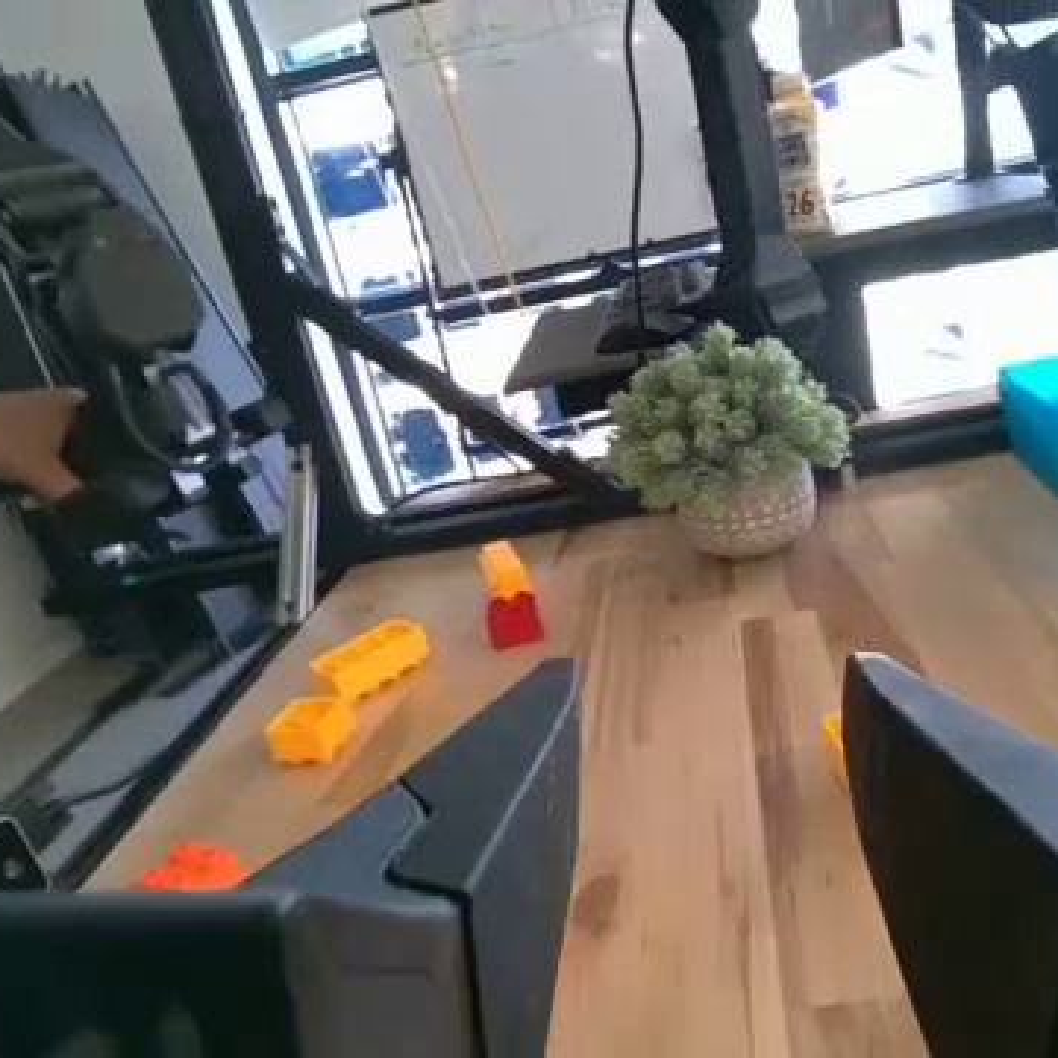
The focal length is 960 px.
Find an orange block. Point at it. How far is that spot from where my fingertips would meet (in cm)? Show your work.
Where the fingertips would meet: pixel (721, 697), depth ≈ 10.9 cm
Orange block: pixel (310, 730), depth ≈ 49.0 cm
Ahead = object depth − fingertip depth = 49.0 − 10.9 = 38.1 cm
Right of the fingertips ≈ -17.4 cm
Down from the fingertips ≈ 8.2 cm
Total distance = √(ahead² + right² + down²) = √(38.1² + (-17.4)² + 8.2²) = 42.7 cm
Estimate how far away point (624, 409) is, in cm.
64.4
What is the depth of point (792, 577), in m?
0.598
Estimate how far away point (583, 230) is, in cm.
314.9
